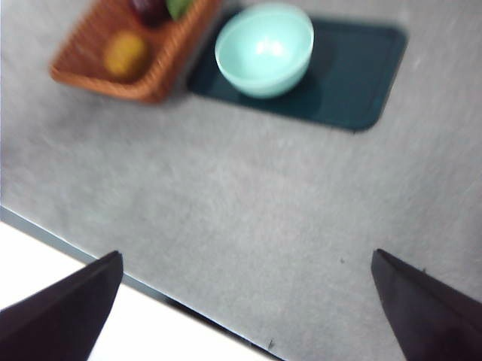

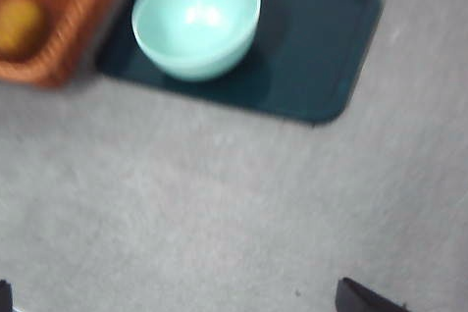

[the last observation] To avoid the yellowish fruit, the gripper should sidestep right.
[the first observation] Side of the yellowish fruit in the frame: left.
